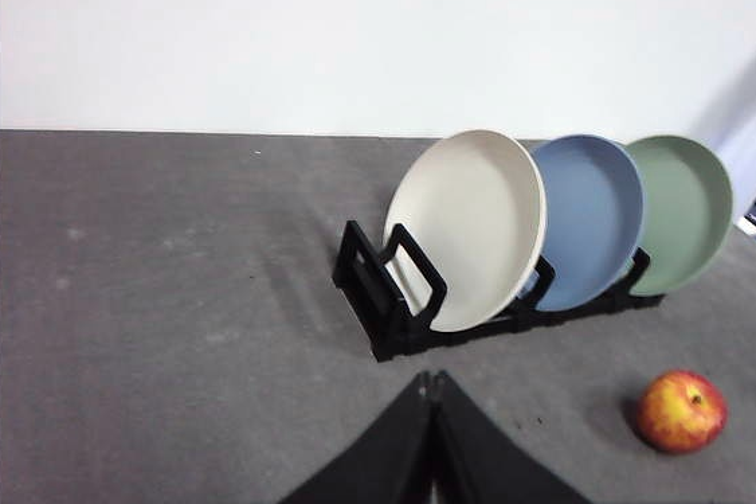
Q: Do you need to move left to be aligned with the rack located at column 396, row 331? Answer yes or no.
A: yes
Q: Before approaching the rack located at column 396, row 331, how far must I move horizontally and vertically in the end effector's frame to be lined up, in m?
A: You'd move 0.032 m left and 0.176 m down.
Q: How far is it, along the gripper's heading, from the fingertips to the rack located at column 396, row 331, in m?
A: Estimated 0.384 m.
